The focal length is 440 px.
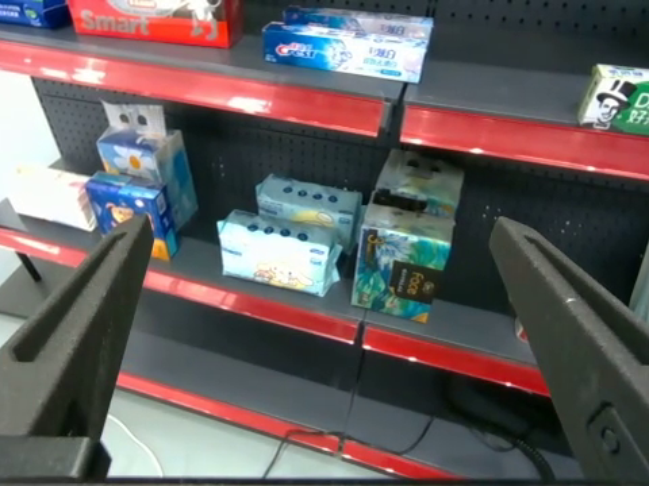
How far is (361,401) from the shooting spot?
1.041 metres

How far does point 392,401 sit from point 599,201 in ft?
1.971

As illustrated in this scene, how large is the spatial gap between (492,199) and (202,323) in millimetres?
785

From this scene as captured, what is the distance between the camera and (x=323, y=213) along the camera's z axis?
828 millimetres

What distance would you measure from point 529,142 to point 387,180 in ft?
0.956

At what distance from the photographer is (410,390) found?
1.071 meters

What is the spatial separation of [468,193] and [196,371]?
74.6cm

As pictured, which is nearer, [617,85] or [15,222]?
[617,85]

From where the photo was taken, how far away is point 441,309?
79.9 cm

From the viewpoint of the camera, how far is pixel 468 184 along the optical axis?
0.838m

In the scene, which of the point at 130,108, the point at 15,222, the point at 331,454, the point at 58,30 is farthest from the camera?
the point at 331,454

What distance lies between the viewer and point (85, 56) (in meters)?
0.564

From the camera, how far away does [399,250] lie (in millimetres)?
678

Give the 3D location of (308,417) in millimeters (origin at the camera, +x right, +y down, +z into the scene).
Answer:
(-36, 402, 1003)

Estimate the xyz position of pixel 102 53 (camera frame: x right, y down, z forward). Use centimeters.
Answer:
(-29.3, -25.0, 56.1)

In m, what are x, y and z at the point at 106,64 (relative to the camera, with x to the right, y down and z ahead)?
(-0.286, -0.235, 0.560)

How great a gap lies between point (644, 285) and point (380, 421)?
58.0cm

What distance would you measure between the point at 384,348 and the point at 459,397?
0.417 meters

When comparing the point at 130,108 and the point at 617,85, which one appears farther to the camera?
the point at 130,108

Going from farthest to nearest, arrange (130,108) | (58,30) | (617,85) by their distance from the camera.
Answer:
(130,108), (58,30), (617,85)

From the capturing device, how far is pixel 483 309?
80.9 centimetres

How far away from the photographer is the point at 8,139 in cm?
181.8

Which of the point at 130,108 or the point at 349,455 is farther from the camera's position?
the point at 349,455
